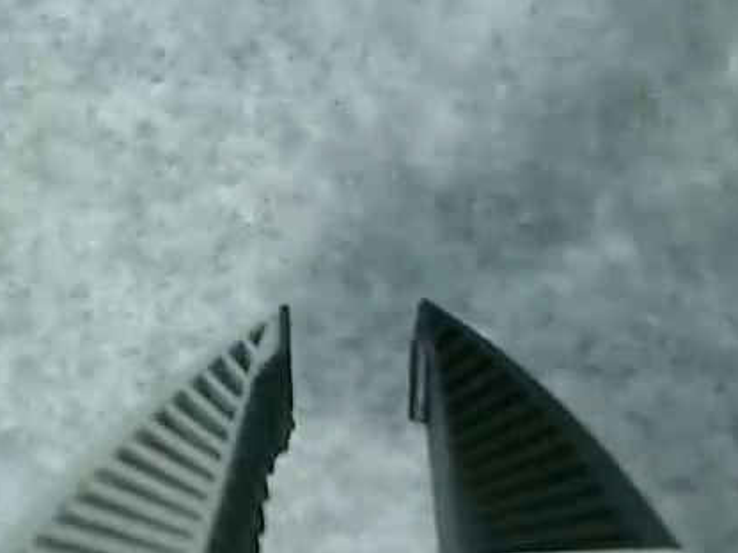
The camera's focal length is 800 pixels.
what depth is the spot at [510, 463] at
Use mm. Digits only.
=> 95
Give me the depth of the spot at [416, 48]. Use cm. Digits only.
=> 12
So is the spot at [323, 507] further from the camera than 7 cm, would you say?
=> Yes
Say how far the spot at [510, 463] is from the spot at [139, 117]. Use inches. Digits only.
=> 3
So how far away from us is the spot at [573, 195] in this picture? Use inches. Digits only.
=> 5
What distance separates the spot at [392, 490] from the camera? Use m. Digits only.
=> 0.13
